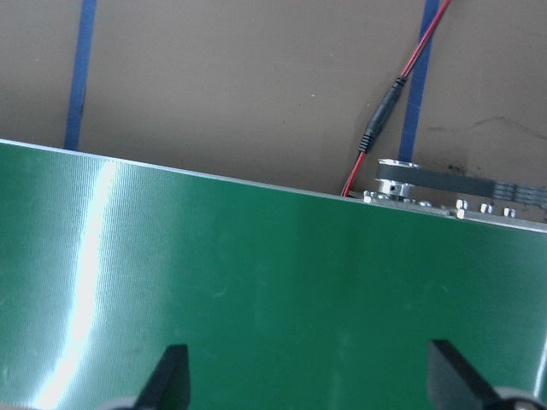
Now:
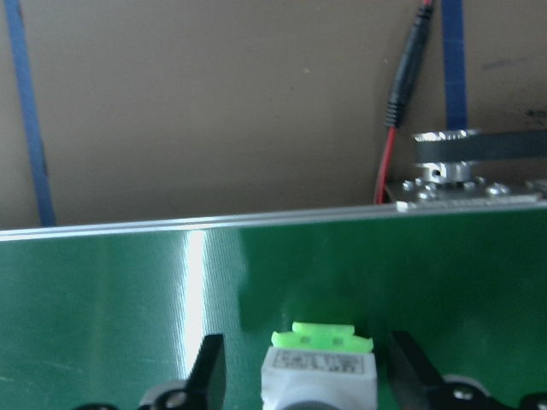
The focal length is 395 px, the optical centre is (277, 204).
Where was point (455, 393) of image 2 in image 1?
on the gripper
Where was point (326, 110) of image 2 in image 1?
[319, 127]
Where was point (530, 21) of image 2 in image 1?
[463, 107]
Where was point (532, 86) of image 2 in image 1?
[455, 149]
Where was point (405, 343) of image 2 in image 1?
on the gripper
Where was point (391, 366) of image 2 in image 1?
on the gripper
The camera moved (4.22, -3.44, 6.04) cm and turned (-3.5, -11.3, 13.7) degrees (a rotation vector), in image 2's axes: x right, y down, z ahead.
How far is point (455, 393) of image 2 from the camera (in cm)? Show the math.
Same point in image 1: it moves with the camera, so can't triangulate
Estimated depth ≈ 10.7 cm
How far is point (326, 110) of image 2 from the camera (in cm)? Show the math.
Same point in image 1: (319, 127)
Lens distortion: small
Corrected for the turn = (319, 127) rotated by (3.5, 11.3, -13.7) degrees = (377, 81)
Shift in x = 377 - 326 = 51 px
Pixels from centre = 377 - 277 = 100 px
Depth = (focal length × move right - pixels from centre × move ahead) / shift = (395 × 4.22 - 100 × 6.04) / 51 = (1666.9 - 604) / 51 = 1062.9 / 51 = 20.8 cm
